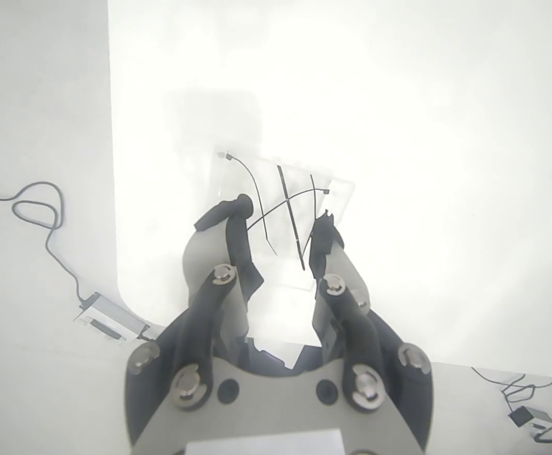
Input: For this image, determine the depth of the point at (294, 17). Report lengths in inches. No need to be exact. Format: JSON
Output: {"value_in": 6}
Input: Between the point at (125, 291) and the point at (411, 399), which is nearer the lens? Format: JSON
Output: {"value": "point at (411, 399)"}
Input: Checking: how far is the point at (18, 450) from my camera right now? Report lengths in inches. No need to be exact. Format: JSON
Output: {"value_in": 60}
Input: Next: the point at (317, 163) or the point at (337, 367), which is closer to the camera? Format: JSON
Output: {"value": "point at (337, 367)"}
